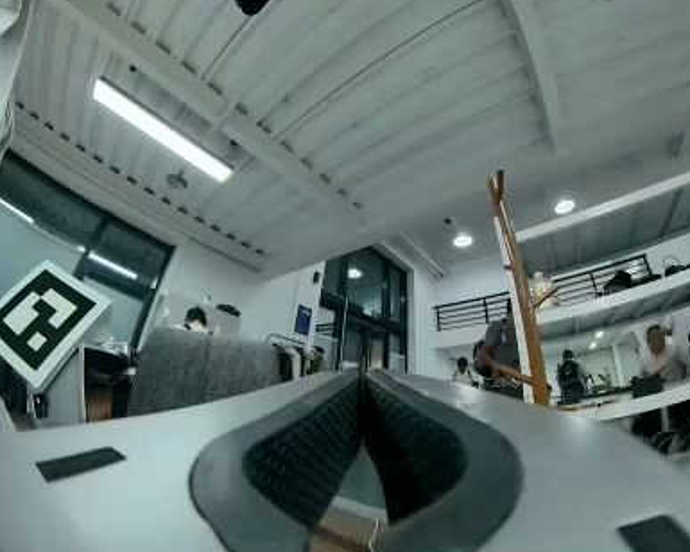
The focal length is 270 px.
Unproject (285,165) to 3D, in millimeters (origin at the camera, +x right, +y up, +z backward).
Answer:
(-482, 867, -2014)

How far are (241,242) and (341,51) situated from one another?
2.786m

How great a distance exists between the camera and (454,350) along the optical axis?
21.900 feet

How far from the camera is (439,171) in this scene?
2.096m

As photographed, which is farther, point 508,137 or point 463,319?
point 463,319

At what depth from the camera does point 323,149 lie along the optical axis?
2018 millimetres

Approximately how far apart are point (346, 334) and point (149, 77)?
15.345 ft

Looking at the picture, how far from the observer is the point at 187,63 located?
138.9 cm

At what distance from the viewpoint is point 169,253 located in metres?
3.178

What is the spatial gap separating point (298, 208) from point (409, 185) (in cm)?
116.9

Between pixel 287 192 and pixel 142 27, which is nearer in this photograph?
pixel 142 27

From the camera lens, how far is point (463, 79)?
135.1 centimetres

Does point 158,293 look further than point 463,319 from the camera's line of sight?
No

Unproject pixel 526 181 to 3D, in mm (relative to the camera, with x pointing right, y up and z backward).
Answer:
(1406, 693, -1751)

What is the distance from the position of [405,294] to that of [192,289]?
15.892 ft

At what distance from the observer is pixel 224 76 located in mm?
1488

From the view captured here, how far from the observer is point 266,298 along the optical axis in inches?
149.98

